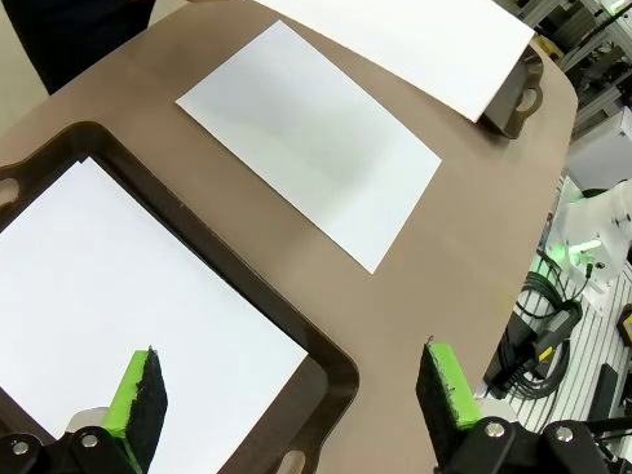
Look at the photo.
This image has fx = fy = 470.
Q1. Need depth of the paper at (278, 105) from the camera.
A1. 55.1 cm

Q2. From end to end, how long is the paper at (278, 105)?
A2. 29.1 cm

Q3. What's the distance to the tray at (310, 403) from the camera position?
A3. 43.5 cm

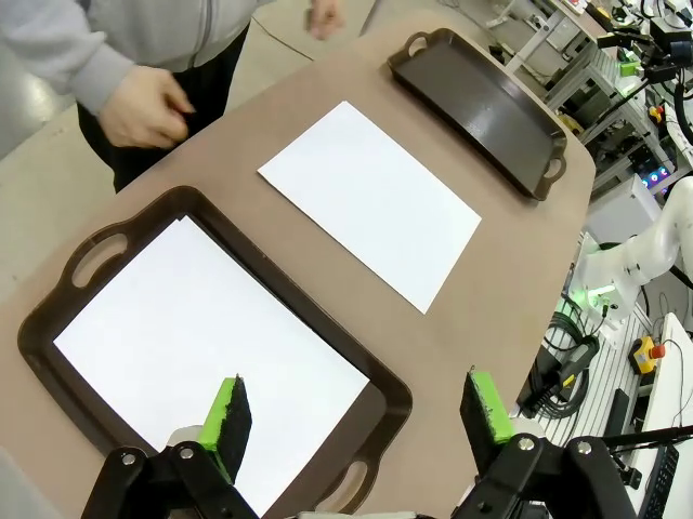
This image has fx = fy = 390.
Q4. Need depth of the paper at (344, 173) from the camera.
A4. 55.1 cm

Q5. What's the distance to the tray at (448, 75) from the camera position?
A5. 72.8 cm

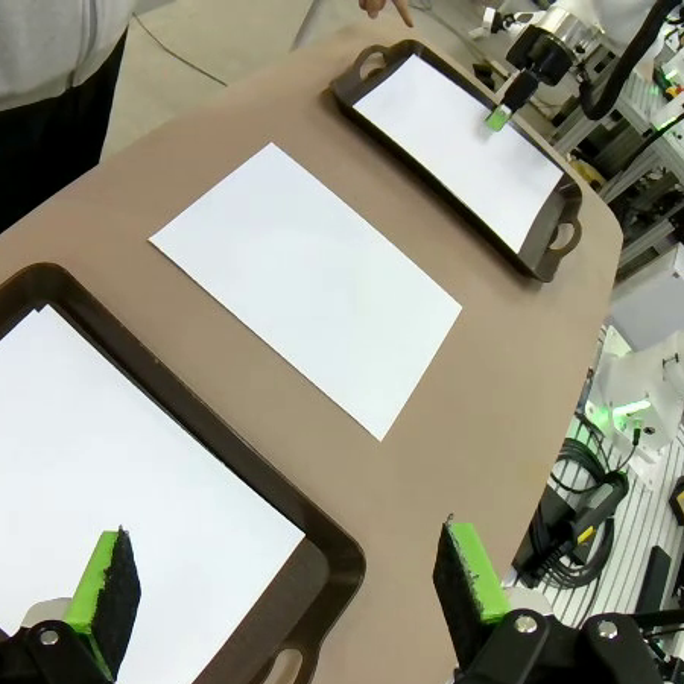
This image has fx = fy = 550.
Q6. Need depth of the paper at (278, 250) from the camera.
A6. 55.2 cm

Q7. What's the distance to the tray at (312, 589) from the camera position?
A7. 43.8 cm

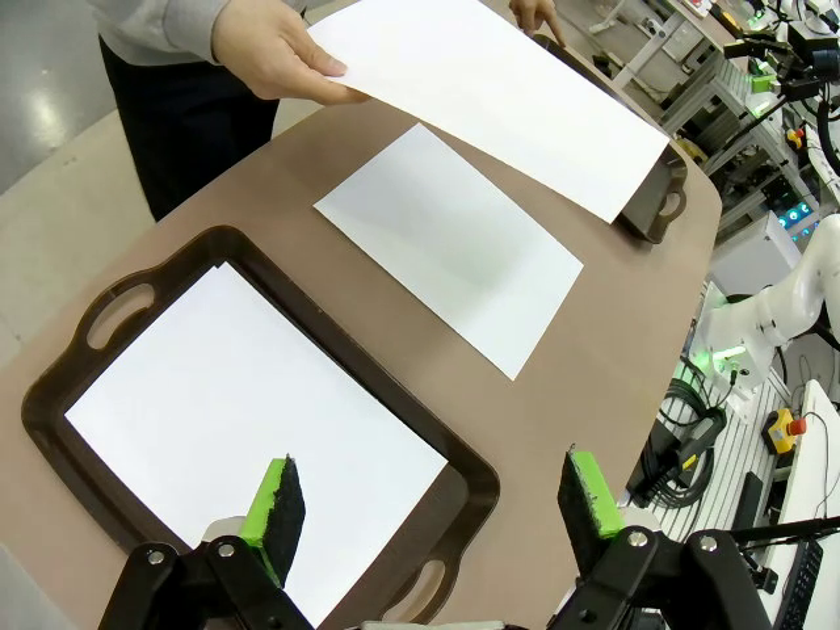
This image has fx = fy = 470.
Q8. Need depth of the tray at (450, 512) from the camera.
A8. 43.5 cm

Q9. What's the distance to the white sheet at (223, 390) from the camera position?
A9. 40.2 cm

